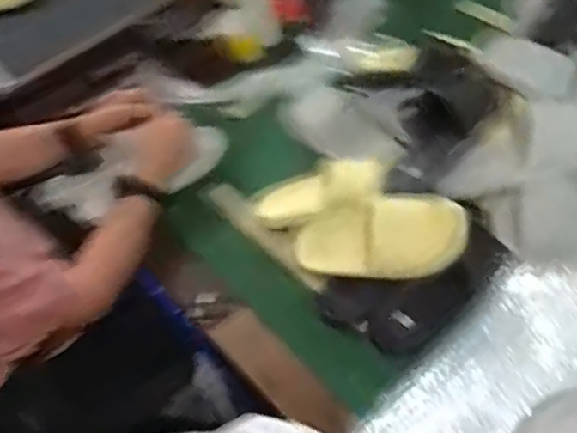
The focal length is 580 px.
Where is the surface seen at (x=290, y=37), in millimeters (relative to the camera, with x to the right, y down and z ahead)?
(17, -357, 1209)

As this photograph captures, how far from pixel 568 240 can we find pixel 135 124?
28.79 inches

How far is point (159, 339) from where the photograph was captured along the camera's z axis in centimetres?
103.4

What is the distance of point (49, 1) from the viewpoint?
128.1cm

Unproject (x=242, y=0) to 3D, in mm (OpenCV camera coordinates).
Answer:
(-76, -425, 1216)

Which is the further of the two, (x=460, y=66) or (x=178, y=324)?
(x=178, y=324)

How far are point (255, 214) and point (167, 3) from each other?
54.1 cm

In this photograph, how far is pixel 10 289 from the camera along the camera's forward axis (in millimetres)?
809

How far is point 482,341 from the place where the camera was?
710 mm

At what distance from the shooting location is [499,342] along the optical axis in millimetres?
704

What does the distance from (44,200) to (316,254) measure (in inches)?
19.78

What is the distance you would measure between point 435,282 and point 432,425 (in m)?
0.190

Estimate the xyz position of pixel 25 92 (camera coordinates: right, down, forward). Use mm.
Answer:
(-474, -226, 1219)

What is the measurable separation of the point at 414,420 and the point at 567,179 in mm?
372

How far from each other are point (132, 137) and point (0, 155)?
0.207 m

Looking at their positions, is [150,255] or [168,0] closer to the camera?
[150,255]

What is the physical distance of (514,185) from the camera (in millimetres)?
754

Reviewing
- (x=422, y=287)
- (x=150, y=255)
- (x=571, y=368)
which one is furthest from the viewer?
(x=150, y=255)

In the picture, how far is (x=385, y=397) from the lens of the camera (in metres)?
0.708

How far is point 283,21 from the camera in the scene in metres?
1.210

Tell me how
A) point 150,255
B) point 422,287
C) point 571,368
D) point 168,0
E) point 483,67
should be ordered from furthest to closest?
point 168,0 → point 150,255 → point 483,67 → point 422,287 → point 571,368

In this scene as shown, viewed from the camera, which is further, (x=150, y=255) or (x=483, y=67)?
(x=150, y=255)

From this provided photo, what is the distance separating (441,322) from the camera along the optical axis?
29.07 inches
